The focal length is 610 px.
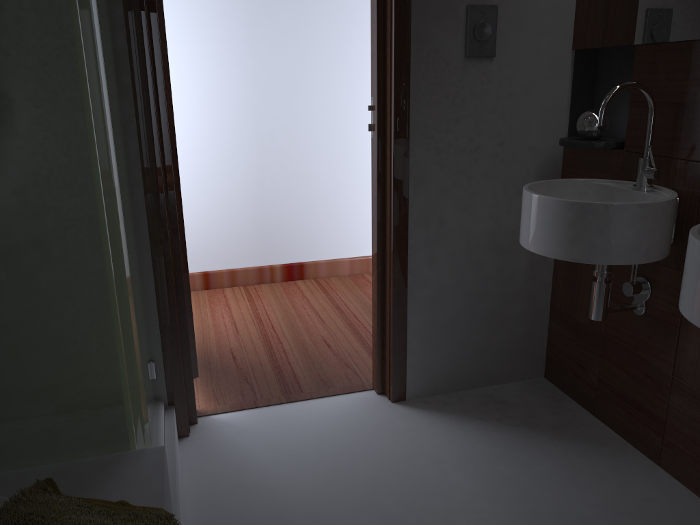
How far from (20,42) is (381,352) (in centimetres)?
164

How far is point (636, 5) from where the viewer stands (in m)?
1.82

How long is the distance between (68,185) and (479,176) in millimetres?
1447

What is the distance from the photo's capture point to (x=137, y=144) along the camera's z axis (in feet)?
5.94

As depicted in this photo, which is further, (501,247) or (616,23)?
(501,247)

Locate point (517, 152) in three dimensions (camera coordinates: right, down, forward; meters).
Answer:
(0.60, -0.39, 2.17)

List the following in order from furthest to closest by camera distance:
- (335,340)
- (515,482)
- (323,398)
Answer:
(335,340), (323,398), (515,482)

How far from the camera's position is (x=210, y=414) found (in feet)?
7.36

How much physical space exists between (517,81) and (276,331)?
1.61 metres

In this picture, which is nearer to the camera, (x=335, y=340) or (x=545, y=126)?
(x=545, y=126)

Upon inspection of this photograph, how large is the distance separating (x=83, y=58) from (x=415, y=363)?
1610 mm

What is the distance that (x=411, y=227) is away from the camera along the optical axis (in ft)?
7.01

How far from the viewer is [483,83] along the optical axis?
81.4 inches

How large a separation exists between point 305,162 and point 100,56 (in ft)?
8.31

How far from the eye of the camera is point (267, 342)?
2859mm

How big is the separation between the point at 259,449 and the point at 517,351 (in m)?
1.08

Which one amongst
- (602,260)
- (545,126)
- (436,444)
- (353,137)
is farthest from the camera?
(353,137)

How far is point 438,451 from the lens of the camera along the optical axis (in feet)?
6.59

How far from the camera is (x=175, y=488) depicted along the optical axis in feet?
5.40

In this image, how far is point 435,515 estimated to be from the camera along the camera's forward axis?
67.4 inches

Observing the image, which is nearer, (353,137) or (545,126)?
(545,126)

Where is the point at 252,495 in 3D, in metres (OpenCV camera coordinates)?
(-0.29, 0.69, 1.81)

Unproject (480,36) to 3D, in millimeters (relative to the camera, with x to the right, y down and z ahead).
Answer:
(431, -744, 1997)
